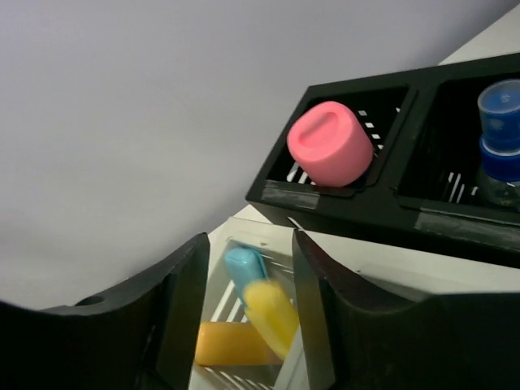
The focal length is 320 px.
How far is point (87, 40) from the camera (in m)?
0.292
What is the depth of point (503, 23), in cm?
33.7
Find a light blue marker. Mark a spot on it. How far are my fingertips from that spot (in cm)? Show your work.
Where the fingertips would meet: at (250, 239), depth ≈ 14.9 cm
Light blue marker: at (244, 266), depth ≈ 18.6 cm
Ahead = object depth − fingertip depth = 18.6 − 14.9 = 3.7 cm
Right of the fingertips ≈ -0.4 cm
Down from the fingertips ≈ 2.0 cm
Straight-line distance = √(ahead² + right² + down²) = √(3.7² + (-0.4)² + 2.0²) = 4.2 cm
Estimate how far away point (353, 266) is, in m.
0.138
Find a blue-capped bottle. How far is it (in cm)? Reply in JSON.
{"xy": [500, 133], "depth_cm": 12.1}
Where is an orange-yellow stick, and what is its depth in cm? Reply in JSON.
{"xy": [224, 345], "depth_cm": 17.4}
